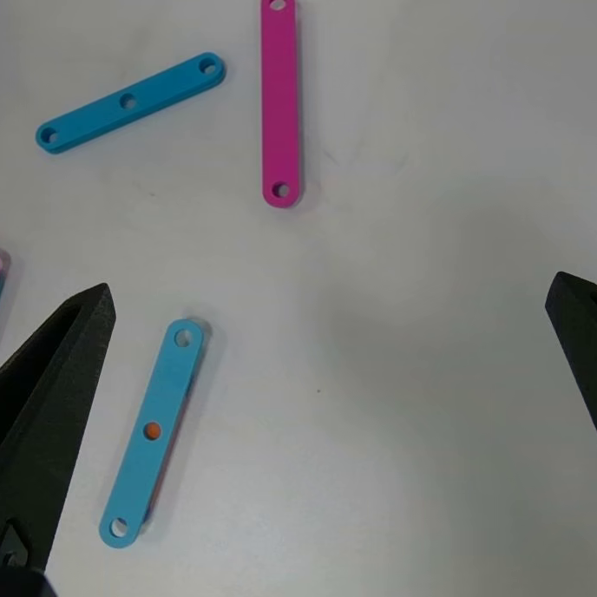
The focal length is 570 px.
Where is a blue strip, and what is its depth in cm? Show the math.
Location: (197, 75)
Endpoints: (38, 144), (224, 63)
Size in the image = √((224 - 38)² + (144 - 63)²) = 203 px
Real size ≈ 11.8 cm
Depth = focal length × real size / size in the image = 570 × 11.8 / 203 = 33.1 cm
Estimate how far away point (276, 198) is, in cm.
30.1
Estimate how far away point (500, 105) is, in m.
0.31
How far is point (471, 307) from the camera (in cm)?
29.4
